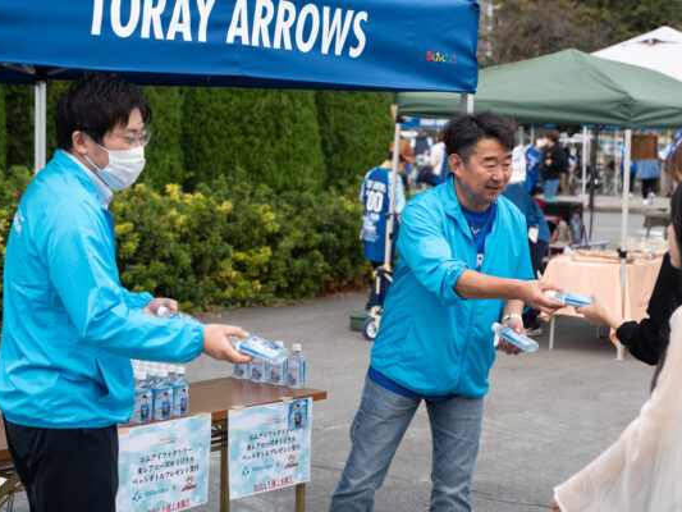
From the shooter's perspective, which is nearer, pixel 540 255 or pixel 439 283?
pixel 439 283

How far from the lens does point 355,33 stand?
418cm

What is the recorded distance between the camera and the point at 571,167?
32.0 metres

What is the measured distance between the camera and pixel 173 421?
3.83 meters

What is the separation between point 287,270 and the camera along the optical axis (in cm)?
1149

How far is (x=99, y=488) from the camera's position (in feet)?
9.16

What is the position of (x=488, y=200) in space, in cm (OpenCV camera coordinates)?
(54, -21, 370)

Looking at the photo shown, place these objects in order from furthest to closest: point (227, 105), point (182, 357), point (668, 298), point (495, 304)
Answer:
point (227, 105)
point (495, 304)
point (668, 298)
point (182, 357)

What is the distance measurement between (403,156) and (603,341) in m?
2.96

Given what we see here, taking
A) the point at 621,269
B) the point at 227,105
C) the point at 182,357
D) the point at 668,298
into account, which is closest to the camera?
the point at 182,357

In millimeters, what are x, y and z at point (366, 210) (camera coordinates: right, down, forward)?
(270, -480, 10567)

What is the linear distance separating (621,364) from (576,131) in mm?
25417

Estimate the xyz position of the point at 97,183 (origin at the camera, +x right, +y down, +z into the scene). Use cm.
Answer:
(-69, -21, 284)

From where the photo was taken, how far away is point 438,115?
9496 millimetres

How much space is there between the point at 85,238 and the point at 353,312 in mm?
7813

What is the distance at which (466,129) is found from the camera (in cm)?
372

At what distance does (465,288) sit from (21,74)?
2.60m

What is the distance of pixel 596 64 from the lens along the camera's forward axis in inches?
388

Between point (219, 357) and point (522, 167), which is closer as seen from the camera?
point (219, 357)

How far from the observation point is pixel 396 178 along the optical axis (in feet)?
31.3

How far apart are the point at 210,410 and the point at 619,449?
78.6 inches

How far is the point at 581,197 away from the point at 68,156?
1200 inches
